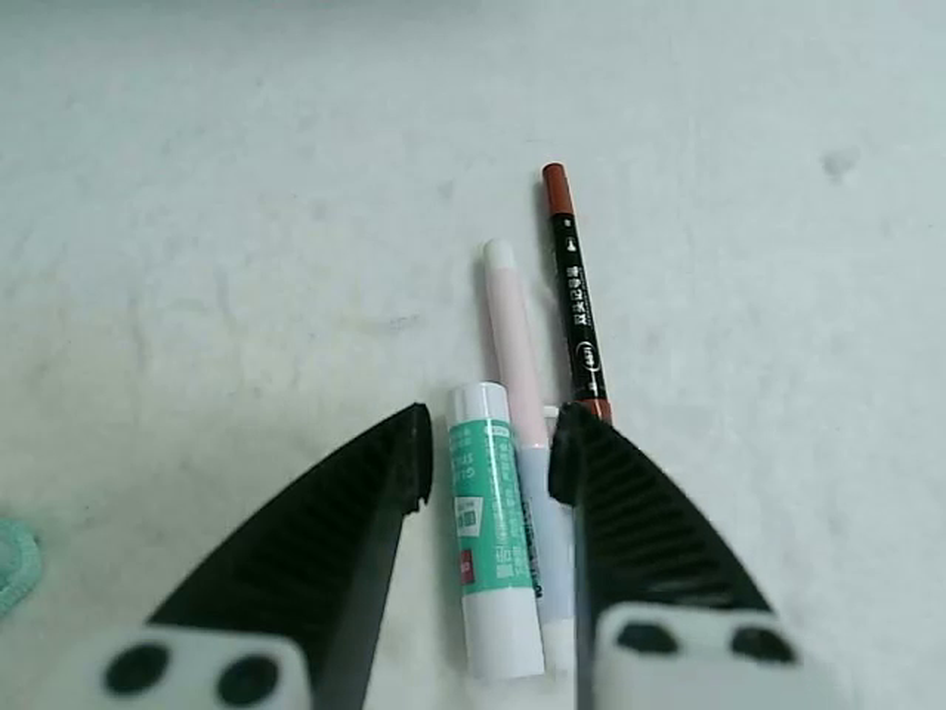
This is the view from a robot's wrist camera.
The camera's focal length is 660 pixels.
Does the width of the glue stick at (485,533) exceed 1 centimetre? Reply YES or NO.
YES

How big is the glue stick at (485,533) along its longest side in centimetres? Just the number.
9.6

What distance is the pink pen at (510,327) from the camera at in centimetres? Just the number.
26.5

